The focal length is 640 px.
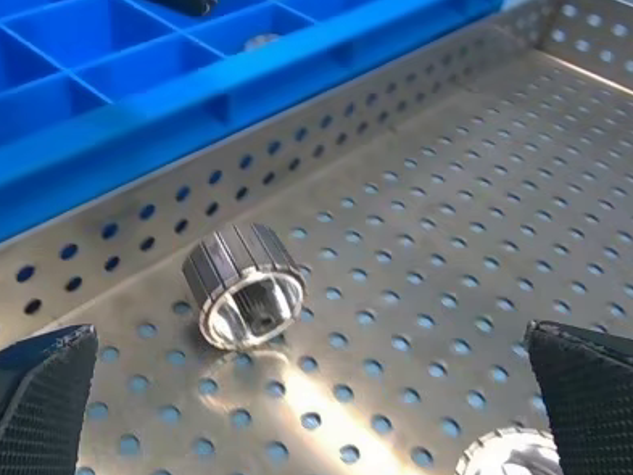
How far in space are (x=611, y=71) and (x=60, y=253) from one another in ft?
1.165

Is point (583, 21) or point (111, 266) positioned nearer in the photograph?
point (111, 266)

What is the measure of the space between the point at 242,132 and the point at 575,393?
0.172 meters

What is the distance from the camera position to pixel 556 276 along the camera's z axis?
0.275 meters

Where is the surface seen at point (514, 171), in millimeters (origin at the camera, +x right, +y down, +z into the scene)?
(96, -32, 327)

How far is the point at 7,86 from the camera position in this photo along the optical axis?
0.940 feet

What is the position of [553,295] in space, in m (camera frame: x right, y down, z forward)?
(0.094, 0.023, 0.265)

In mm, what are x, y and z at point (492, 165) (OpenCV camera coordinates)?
(86, -36, 329)

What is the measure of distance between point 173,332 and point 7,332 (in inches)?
2.18

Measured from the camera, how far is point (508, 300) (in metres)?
0.260

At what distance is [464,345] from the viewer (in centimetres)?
23.9

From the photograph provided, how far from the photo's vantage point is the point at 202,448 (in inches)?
7.50

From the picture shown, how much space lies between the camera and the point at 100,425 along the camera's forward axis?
7.43 inches

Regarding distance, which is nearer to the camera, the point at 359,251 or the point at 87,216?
the point at 87,216

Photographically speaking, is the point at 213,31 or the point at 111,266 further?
the point at 213,31

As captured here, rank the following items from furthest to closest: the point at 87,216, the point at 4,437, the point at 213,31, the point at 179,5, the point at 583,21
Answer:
the point at 583,21 > the point at 213,31 > the point at 87,216 > the point at 179,5 > the point at 4,437

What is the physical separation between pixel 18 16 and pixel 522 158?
0.252m

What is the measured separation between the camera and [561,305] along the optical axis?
26.4 cm

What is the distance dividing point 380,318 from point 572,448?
14.8 cm

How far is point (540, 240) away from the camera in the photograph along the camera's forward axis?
0.948 feet

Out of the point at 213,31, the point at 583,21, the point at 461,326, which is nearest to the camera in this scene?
the point at 461,326

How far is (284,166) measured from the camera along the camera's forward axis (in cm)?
27.4

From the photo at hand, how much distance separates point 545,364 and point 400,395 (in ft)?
0.391
